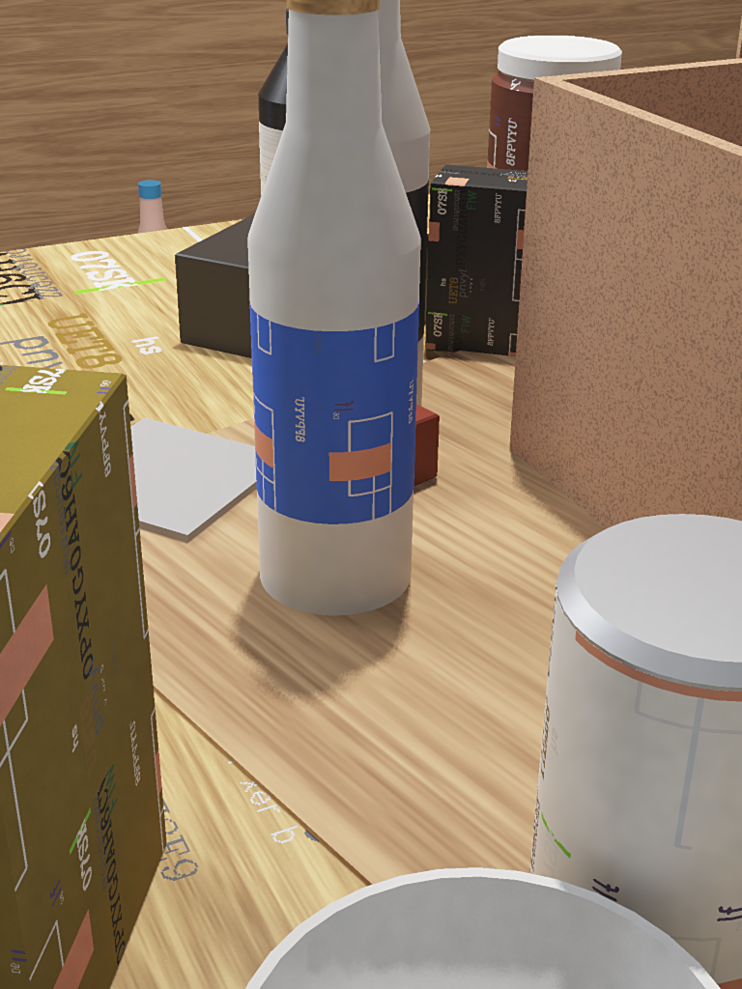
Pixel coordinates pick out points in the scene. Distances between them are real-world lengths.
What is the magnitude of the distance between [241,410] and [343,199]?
244mm

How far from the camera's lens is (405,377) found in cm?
47.2

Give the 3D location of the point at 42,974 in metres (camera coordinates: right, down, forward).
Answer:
(-0.074, 0.108, 0.301)

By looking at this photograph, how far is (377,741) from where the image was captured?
44.1 centimetres

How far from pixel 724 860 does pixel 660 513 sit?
0.730ft

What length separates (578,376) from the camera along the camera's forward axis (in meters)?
0.559

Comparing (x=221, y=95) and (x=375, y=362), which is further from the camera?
(x=221, y=95)

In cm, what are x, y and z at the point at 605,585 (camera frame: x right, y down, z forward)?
(5.6, 2.2, 32.2)

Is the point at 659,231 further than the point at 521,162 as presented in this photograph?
No

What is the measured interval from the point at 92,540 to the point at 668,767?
5.64 inches

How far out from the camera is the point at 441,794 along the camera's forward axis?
419 millimetres

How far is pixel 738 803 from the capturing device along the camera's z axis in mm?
310

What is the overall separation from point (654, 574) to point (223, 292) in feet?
1.415

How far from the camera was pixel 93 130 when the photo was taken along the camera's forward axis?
2911 millimetres

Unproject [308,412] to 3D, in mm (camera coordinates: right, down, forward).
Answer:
(-22, -28, 465)

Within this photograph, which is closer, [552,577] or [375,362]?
[375,362]

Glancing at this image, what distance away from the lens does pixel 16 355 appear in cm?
72.3

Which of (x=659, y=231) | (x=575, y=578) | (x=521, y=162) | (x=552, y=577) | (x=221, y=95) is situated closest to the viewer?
(x=575, y=578)

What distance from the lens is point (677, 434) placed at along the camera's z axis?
504 mm

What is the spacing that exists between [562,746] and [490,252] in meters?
0.414

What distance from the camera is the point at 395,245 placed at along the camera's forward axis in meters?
0.445

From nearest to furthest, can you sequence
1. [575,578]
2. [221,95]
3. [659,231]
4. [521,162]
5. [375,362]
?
[575,578] → [375,362] → [659,231] → [521,162] → [221,95]

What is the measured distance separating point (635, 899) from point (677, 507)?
21.3 cm
